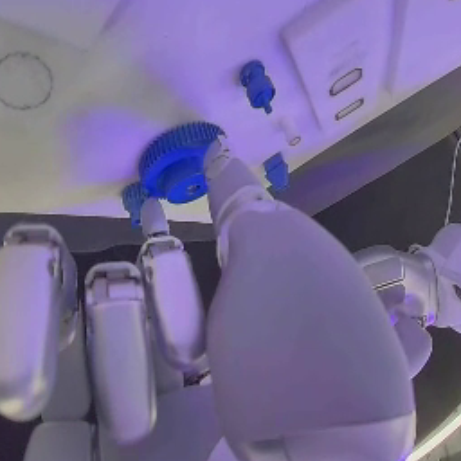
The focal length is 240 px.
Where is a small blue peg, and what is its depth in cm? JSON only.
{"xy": [260, 85], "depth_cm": 10.7}
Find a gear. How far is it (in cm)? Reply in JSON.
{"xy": [179, 159], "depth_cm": 13.7}
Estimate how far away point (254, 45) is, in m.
0.099
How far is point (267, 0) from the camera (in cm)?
7.9
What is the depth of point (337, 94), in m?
0.142
